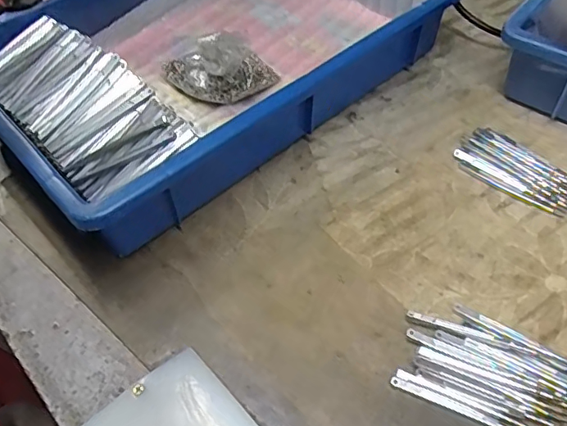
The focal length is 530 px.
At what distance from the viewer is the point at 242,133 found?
0.40 meters

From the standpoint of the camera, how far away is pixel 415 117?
0.50 meters

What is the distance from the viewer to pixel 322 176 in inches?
18.21

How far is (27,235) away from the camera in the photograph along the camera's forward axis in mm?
431

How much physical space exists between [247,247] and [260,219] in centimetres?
2.9

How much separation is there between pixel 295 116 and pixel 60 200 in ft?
0.65

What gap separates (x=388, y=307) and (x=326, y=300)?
45 millimetres

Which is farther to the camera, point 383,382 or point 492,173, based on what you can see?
point 492,173

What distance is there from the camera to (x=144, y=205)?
36.9 centimetres

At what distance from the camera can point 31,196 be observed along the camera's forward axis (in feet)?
1.50

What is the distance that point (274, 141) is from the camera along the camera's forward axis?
44.9 cm

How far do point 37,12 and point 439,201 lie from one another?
1.340 ft

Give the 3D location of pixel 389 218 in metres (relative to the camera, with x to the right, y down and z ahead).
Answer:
(0.087, 0.004, 0.432)

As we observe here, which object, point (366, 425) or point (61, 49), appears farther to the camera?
point (61, 49)

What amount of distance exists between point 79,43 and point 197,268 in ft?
0.69

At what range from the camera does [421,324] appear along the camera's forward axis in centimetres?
36.8

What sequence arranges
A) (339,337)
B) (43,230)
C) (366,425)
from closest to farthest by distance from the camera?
(366,425), (339,337), (43,230)

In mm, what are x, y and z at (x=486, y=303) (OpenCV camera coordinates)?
(147, 65, 382)

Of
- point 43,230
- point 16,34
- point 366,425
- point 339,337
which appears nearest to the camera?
point 366,425

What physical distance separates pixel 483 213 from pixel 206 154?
22.7 cm

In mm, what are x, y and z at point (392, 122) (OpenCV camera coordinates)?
(103, -86, 499)

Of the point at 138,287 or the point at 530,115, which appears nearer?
the point at 138,287

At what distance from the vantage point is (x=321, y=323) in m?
0.38
